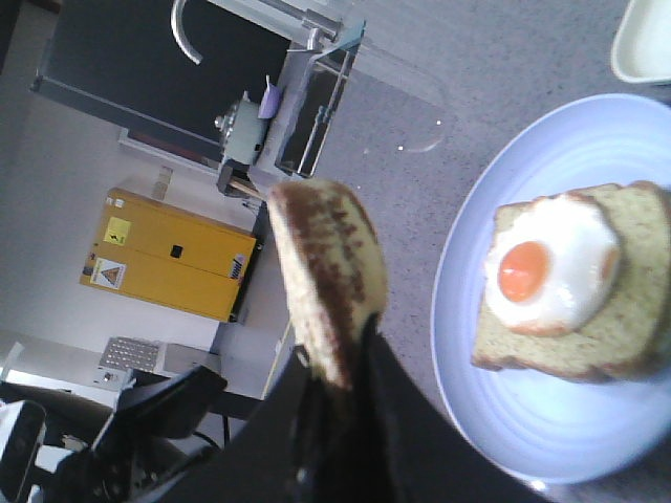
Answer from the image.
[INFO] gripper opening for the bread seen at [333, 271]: 0.022 m
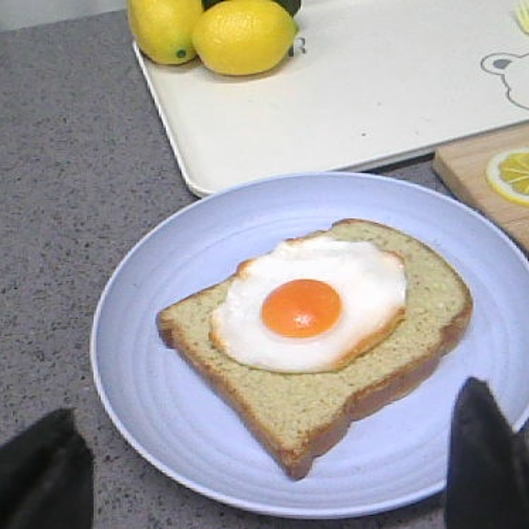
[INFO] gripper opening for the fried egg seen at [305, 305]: 0.092 m
